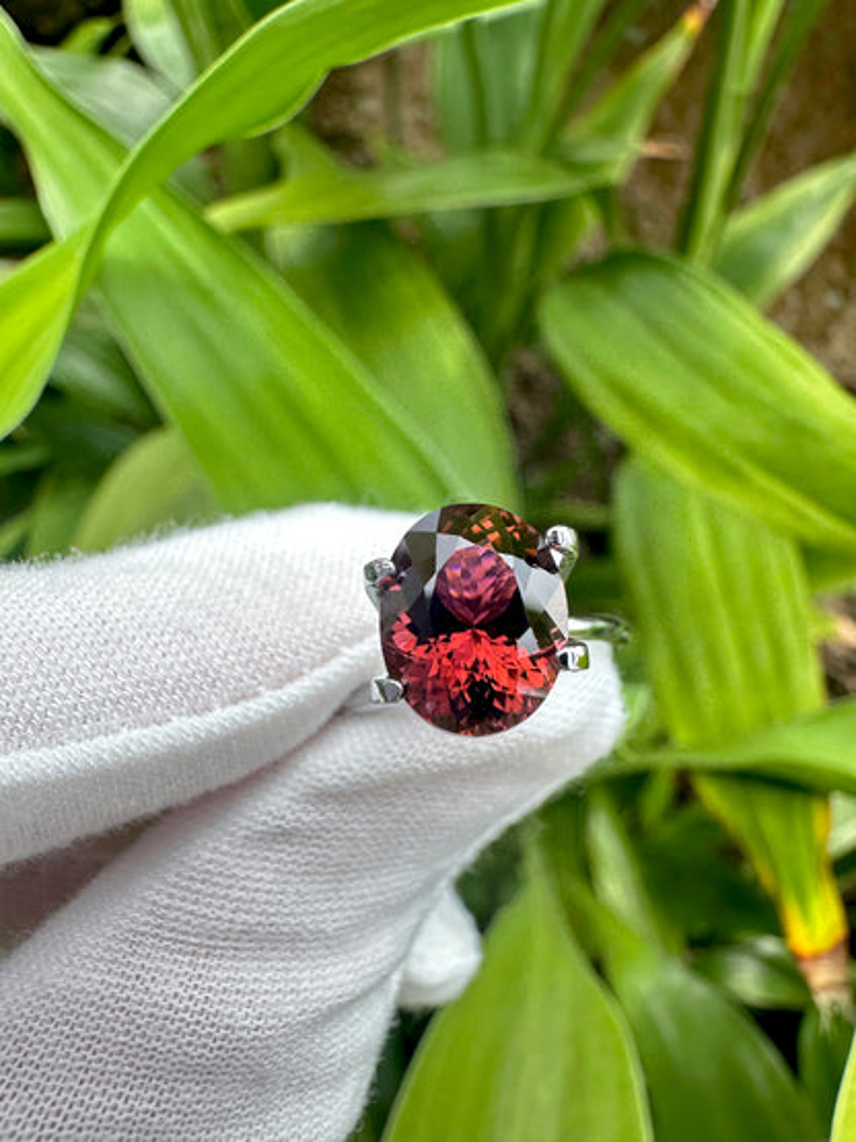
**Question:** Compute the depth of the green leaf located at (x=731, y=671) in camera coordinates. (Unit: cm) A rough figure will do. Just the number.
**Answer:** 25

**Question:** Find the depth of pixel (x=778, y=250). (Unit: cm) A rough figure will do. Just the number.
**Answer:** 29

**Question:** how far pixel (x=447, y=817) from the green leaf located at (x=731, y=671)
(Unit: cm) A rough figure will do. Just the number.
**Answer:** 8

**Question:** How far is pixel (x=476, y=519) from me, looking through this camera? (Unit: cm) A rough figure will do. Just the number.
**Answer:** 16

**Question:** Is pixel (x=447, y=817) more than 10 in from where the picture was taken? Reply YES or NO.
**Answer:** NO

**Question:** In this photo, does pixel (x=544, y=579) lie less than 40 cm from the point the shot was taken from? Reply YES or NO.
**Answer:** YES

